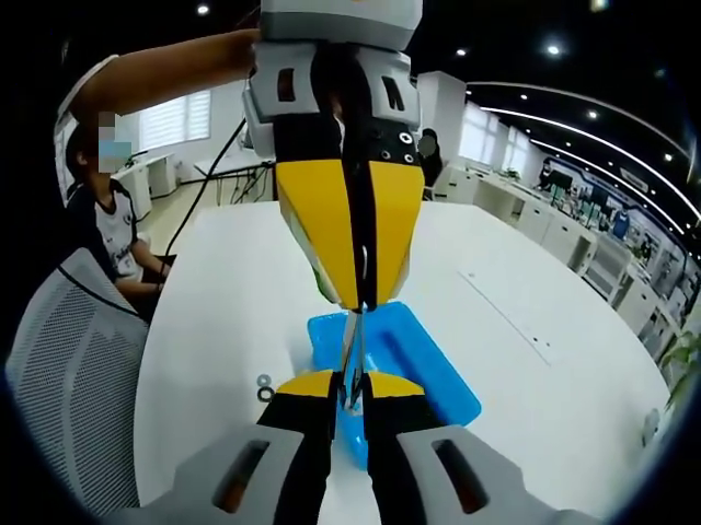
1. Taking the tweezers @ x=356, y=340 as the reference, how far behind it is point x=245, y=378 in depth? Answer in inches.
5.0 in
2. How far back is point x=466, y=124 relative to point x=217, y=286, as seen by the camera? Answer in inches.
139.0 in
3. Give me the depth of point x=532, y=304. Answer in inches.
15.3 in
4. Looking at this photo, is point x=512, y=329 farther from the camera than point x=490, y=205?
no
